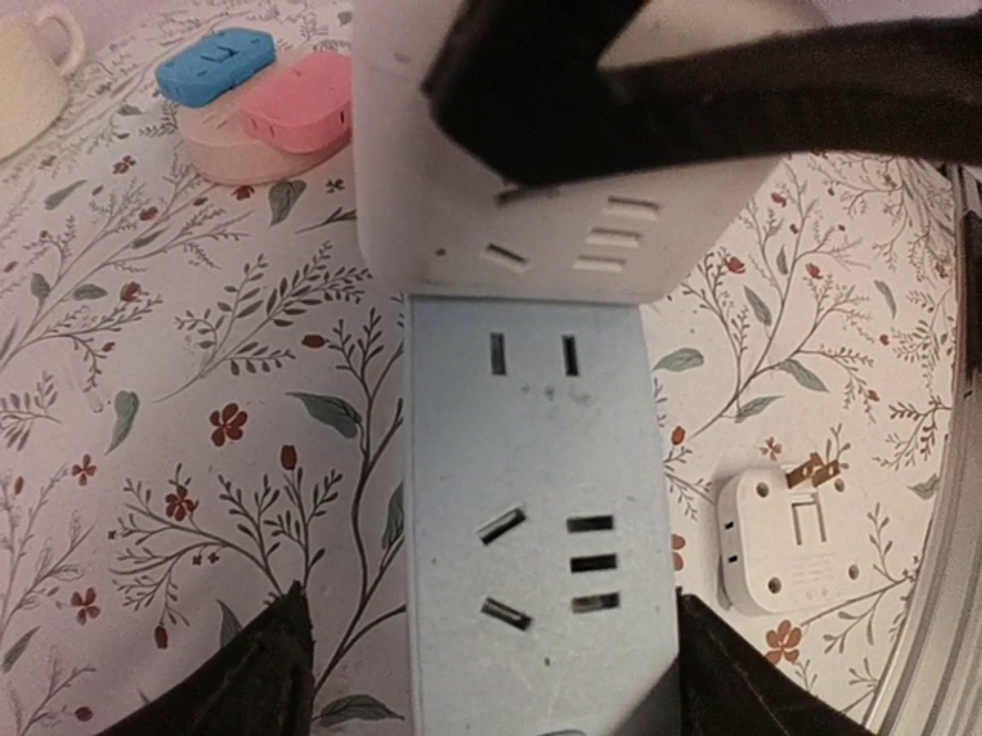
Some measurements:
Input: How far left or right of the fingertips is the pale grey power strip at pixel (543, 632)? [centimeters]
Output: right 0.8 centimetres
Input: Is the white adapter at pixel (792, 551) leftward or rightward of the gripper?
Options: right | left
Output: right
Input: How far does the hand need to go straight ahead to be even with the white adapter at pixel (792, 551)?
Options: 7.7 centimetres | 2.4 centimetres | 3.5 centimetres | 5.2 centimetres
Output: 5.2 centimetres
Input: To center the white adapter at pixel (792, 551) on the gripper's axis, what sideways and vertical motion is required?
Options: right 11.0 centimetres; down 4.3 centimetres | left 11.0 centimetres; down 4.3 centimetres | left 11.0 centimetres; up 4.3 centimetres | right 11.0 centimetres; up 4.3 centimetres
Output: right 11.0 centimetres; down 4.3 centimetres
